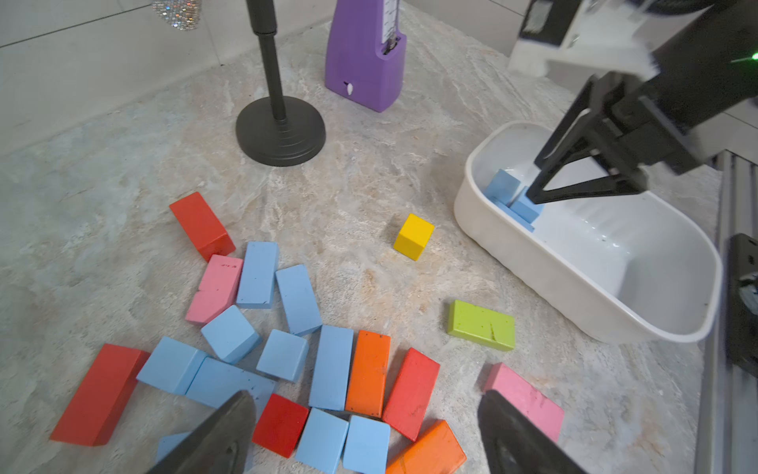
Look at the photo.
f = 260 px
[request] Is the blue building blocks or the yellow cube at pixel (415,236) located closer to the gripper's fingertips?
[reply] the blue building blocks
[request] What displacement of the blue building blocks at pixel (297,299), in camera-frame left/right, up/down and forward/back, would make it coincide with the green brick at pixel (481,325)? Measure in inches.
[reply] right by 6.5 inches, down by 0.9 inches and forward by 0.4 inches
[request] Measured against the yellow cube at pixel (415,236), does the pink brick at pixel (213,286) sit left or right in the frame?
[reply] left
